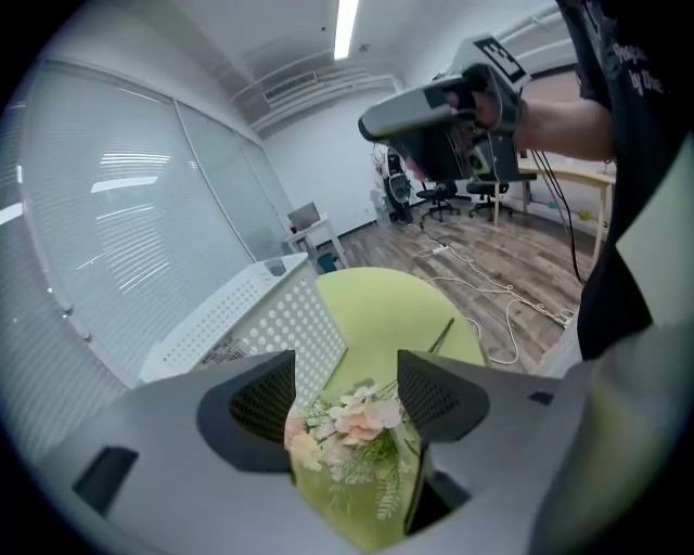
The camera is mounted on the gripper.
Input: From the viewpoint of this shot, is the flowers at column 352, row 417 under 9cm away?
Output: No.
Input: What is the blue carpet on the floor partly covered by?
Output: The floor isn't blue carpet; it has a wood-plank look, with white cables lying across it.
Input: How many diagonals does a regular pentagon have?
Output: Five.
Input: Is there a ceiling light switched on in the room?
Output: Yes, it's on.
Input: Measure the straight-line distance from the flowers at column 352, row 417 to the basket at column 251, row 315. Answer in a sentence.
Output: The flowers at column 352, row 417 and the basket at column 251, row 315 are 21.1cm apart.
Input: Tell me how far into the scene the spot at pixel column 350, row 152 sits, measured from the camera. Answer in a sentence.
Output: By my estimate, the spot at pixel column 350, row 152 is 300.6cm from the camera.
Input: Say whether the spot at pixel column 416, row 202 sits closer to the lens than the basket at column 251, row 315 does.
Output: No.
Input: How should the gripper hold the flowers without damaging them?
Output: Gently, by the stems rather than the petals.
